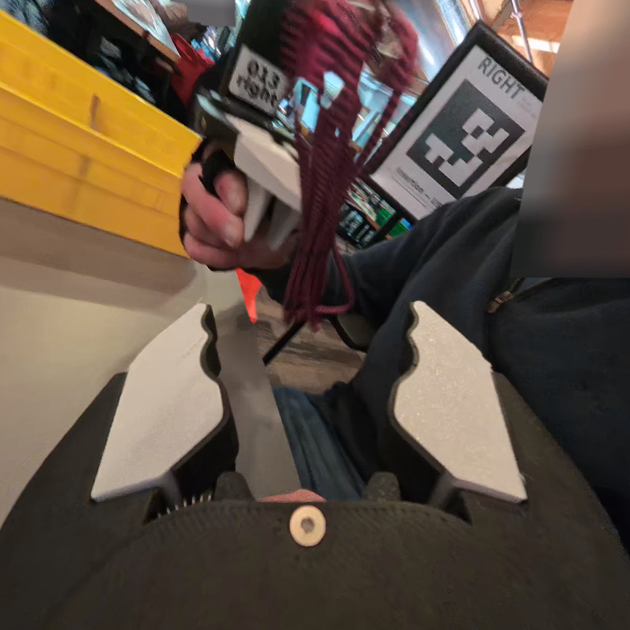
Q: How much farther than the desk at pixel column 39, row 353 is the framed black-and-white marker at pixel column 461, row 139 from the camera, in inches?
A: 15.3in
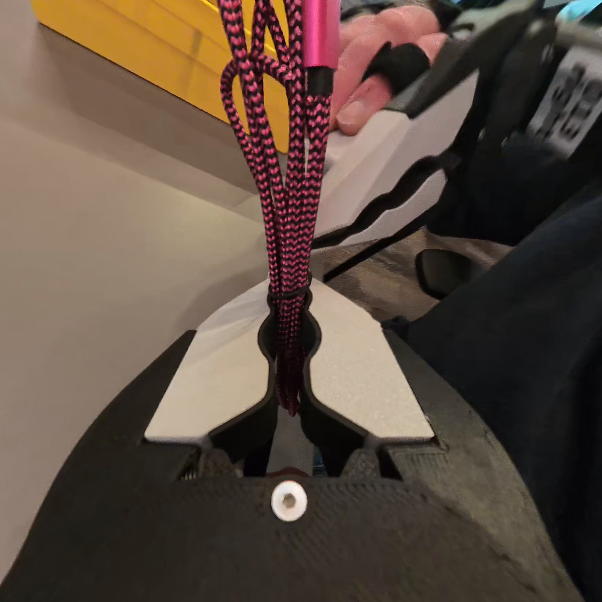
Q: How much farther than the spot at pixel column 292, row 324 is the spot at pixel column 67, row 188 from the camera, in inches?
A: 4.7in
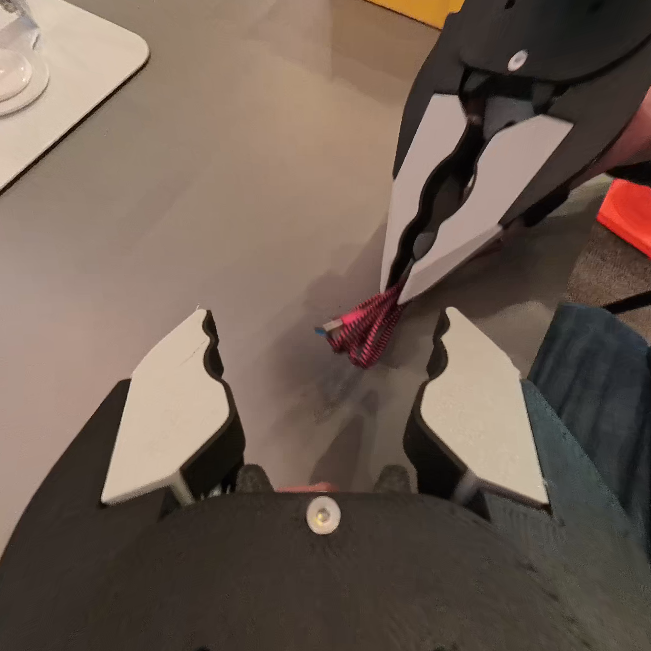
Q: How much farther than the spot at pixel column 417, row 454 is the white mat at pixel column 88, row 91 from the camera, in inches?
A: 6.7in
